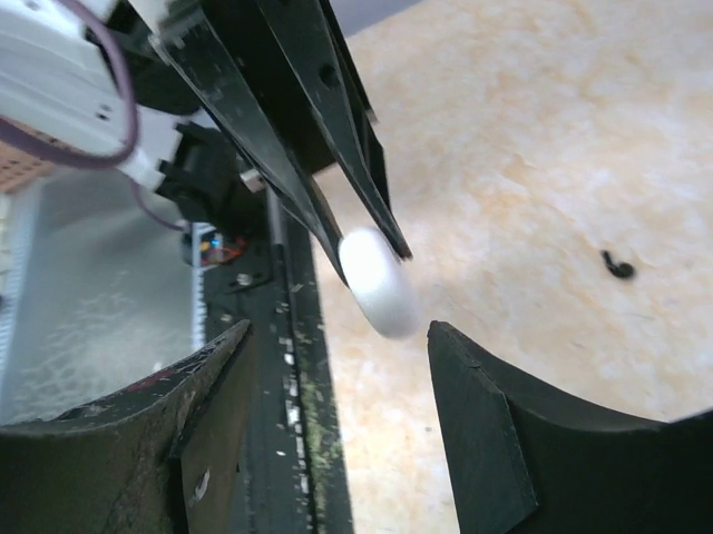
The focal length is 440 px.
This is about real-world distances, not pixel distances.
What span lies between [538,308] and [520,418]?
353 millimetres

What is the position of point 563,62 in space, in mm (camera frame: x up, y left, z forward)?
(234, -233, 487)

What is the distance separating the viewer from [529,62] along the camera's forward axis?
50.4 cm

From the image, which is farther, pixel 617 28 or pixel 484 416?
pixel 617 28

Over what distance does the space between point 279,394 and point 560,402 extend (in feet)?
1.35

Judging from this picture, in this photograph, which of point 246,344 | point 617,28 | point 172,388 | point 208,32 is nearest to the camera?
point 172,388

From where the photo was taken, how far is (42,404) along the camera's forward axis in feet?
1.88

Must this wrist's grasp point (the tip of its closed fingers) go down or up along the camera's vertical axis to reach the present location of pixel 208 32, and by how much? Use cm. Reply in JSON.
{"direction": "up", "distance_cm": 10.8}

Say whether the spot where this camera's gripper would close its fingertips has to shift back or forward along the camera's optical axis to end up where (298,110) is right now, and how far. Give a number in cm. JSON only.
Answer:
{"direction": "forward", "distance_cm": 5.6}

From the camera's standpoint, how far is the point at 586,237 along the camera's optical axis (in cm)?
40.4

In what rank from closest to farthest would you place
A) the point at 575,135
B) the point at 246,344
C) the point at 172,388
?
the point at 172,388
the point at 246,344
the point at 575,135

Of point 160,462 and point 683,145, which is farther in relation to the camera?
point 683,145

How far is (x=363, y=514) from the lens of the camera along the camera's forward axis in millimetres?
385

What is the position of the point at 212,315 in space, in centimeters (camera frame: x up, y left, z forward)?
(-5.4, 17.4, 52.6)

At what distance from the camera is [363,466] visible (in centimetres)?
40.0

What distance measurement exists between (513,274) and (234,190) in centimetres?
32.4

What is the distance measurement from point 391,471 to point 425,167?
32.3cm

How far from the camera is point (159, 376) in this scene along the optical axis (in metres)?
0.10

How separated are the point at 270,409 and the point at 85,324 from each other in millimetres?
331

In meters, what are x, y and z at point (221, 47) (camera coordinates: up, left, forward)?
(0.085, 0.051, 0.164)

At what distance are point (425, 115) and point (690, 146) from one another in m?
0.27

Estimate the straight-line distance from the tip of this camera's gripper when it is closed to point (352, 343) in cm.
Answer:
30.7

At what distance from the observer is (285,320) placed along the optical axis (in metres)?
0.49

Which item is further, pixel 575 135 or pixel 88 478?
pixel 575 135

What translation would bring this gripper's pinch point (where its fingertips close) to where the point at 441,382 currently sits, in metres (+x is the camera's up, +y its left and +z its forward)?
(-0.013, -0.029, -0.020)

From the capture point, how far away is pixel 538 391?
3.41 inches

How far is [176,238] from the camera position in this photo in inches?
23.77
